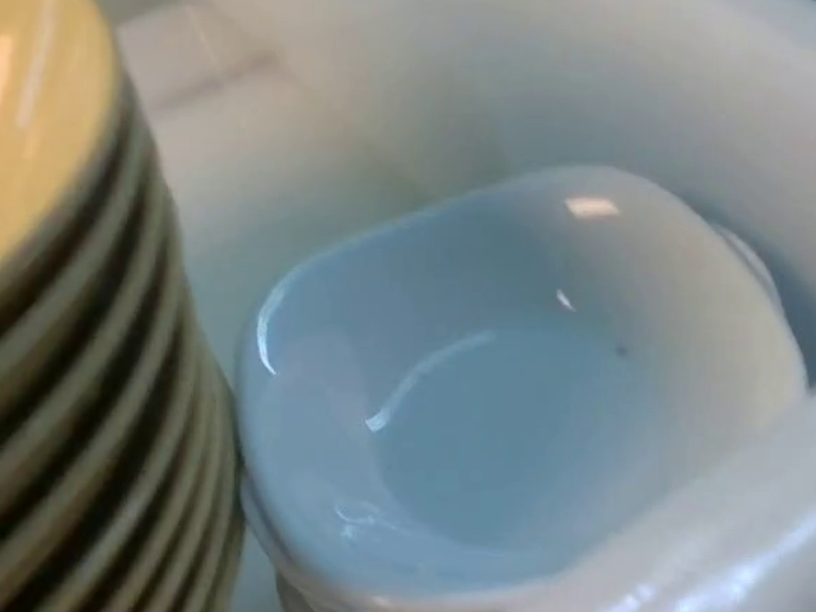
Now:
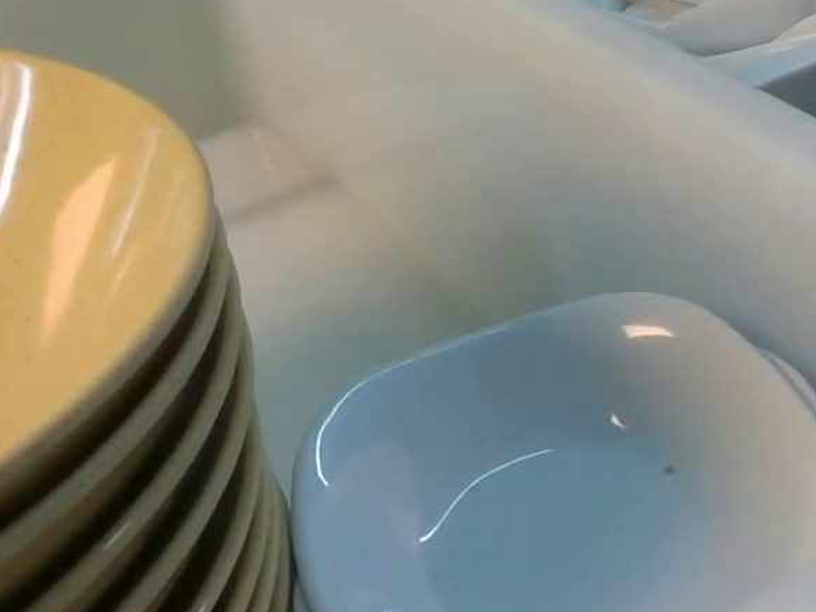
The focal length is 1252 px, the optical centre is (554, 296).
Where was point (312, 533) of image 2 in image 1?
[251, 417]
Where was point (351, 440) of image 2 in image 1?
[295, 327]
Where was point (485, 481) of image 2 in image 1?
[430, 361]
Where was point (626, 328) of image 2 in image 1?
[571, 204]
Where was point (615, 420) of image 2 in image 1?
[562, 300]
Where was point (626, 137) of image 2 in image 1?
[569, 1]
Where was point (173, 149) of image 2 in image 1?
[76, 11]
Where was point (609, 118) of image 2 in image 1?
out of view
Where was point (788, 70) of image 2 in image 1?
out of view
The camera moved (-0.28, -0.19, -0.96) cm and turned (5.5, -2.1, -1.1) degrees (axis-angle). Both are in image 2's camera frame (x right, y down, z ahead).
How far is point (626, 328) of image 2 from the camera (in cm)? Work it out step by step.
In image 1: (571, 204)
Lens distortion: small
Corrected for the turn = (571, 204) rotated by (-5.5, 2.1, 1.1) degrees = (617, 325)
Shift in x = 617 − 626 = -9 px, too small to triangulate
Estimated depth ≈ 32.9 cm
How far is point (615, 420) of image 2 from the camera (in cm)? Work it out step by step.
In image 1: (562, 300)
Lens distortion: small
Corrected for the turn = (562, 300) rotated by (-5.5, 2.1, 1.1) degrees = (607, 421)
Shift in x = 607 − 615 = -8 px, too small to triangulate
Estimated depth ≈ 32.8 cm
